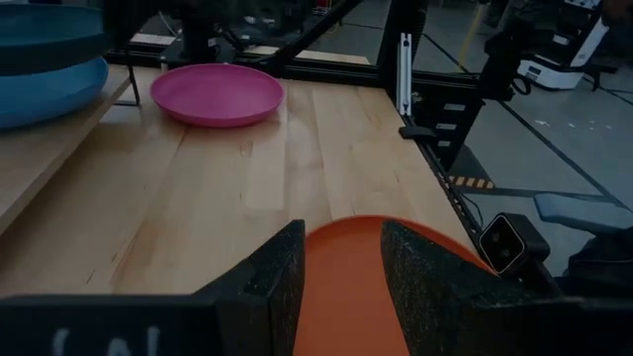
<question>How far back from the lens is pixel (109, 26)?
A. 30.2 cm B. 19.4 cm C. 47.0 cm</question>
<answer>A</answer>
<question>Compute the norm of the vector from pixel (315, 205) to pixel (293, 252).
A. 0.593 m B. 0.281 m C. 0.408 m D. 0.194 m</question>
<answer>B</answer>
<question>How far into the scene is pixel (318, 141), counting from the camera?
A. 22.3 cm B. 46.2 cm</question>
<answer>B</answer>
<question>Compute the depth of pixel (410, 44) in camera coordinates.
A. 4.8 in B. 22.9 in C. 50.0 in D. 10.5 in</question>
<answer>B</answer>
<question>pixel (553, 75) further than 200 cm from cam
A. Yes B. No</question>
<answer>A</answer>
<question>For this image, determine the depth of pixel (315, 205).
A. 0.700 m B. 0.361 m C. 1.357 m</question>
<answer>B</answer>
